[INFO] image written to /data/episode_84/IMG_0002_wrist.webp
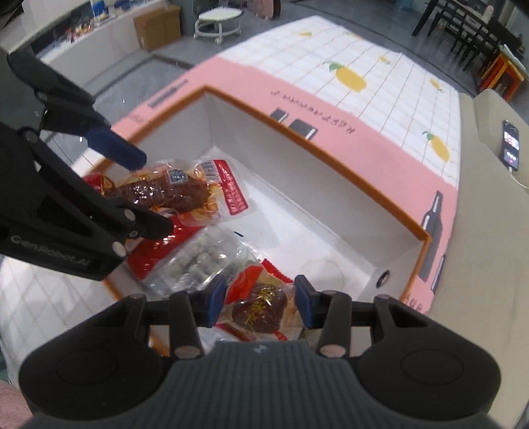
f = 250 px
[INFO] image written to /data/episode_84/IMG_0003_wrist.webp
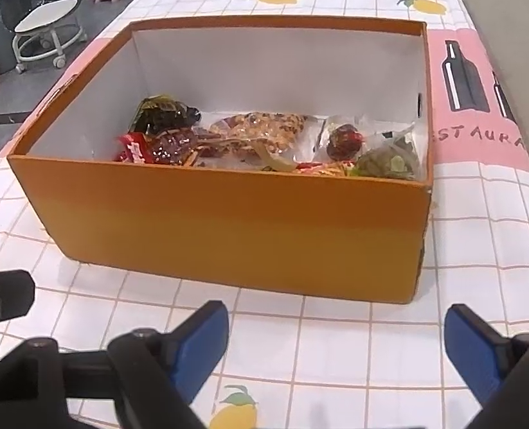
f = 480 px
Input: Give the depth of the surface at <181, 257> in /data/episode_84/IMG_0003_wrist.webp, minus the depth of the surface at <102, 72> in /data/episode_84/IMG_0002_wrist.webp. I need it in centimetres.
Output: -74.7 cm.
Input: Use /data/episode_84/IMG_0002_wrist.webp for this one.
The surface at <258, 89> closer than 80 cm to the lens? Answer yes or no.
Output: Yes.
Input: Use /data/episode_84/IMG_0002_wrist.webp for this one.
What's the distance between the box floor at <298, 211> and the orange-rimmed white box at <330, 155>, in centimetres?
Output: About 11.2 cm.
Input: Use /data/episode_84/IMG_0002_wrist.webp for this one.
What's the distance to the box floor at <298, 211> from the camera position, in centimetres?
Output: About 31.3 cm.
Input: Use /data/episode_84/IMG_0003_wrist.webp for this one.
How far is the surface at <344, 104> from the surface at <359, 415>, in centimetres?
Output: About 29.7 cm.
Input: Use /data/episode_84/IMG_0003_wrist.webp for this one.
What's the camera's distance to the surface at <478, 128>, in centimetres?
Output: About 44.1 cm.
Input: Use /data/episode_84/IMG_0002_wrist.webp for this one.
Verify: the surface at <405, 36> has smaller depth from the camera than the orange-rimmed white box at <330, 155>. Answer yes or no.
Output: No.
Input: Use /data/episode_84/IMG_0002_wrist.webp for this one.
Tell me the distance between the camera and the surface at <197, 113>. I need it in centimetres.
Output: About 27.4 cm.
